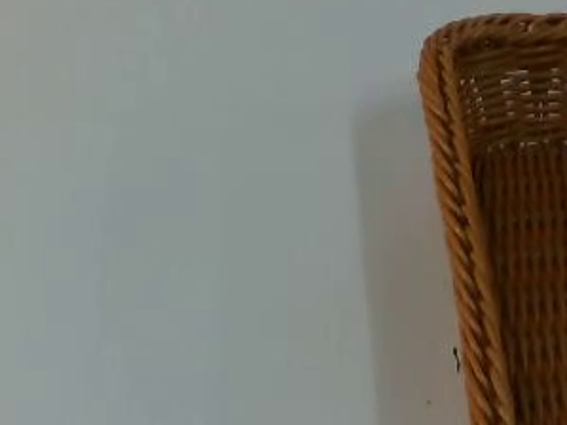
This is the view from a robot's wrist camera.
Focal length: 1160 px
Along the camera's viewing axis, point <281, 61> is 64.0 cm out.
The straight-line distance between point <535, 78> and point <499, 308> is 12.1 cm.
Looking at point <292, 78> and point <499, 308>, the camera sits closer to point <499, 308>.
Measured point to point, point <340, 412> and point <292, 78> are 21.8 cm apart.
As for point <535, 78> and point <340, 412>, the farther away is point <535, 78>.
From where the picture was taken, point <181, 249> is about 53.8 cm away.
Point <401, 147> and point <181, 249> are 12.9 cm apart.
